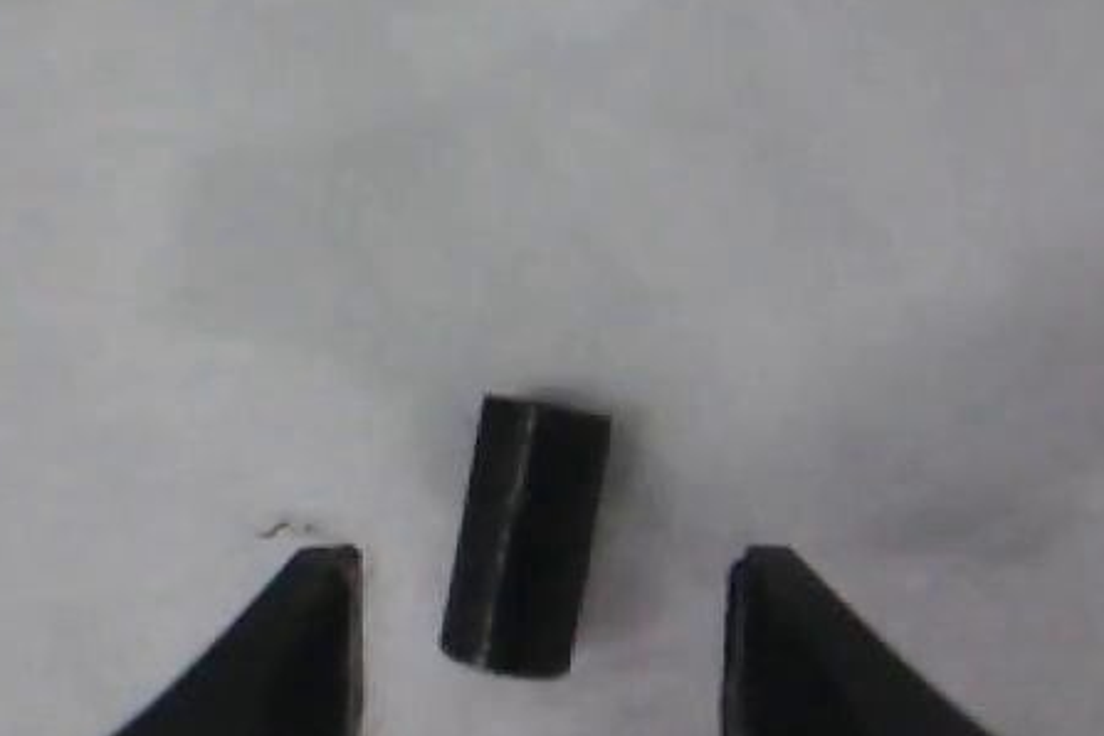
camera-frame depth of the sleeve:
15.8 centimetres
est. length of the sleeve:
3.6 centimetres
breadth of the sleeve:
1.8 centimetres
